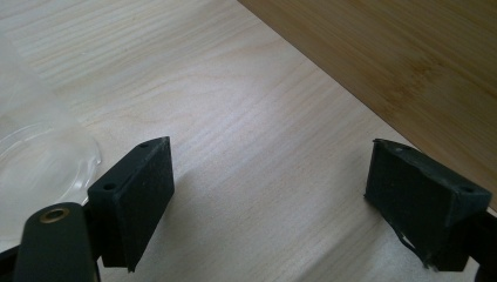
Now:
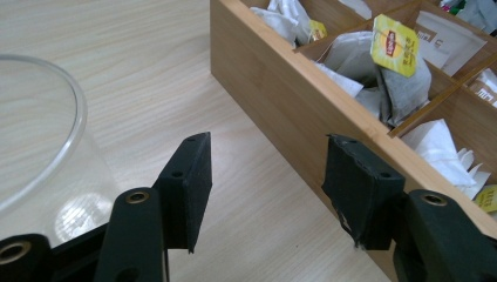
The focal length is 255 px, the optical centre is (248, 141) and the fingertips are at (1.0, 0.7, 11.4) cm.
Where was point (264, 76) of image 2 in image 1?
out of view
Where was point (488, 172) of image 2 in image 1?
out of view
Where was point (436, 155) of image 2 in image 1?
out of view
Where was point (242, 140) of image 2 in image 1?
[263, 57]
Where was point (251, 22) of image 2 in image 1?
out of view
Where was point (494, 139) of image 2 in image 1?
out of view
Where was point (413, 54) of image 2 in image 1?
out of view
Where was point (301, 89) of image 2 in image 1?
out of view
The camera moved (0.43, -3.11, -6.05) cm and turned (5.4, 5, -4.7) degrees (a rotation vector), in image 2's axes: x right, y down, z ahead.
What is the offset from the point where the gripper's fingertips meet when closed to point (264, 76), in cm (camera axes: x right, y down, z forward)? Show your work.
Same point in image 1: out of view, so can't triangulate
Depth by eye ≈ 17.2 cm
Right of the camera = (x - centre x) · depth / focal length = (264 - 248) · 17.2 / 255 = 1.1 cm
Down from the camera = (y - centre y) · depth / focal length = (76 - 141) · 17.2 / 255 = -4.4 cm
From the fingertips = (right, down, depth) - fingertips = (1.1, -4.4, 17.2) - (1.0, 0.7, 11.4) = (0.1, -5.1, 5.8) cm
Between the fingers? no
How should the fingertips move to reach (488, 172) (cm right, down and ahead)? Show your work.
Same point in image 1: out of view, so can't triangulate
Depth by eye ≈ 15.6 cm
Right of the camera = (x - centre x) · depth / focal length = (488 - 248) · 15.6 / 255 = 14.7 cm
Down from the camera = (y - centre y) · depth / focal length = (172 - 141) · 15.6 / 255 = 1.9 cm
From the fingertips = (right, down, depth) - fingertips = (14.7, 1.9, 15.6) - (1.0, 0.7, 11.4) = (13.7, 1.2, 4.2) cm
Between the fingers? no
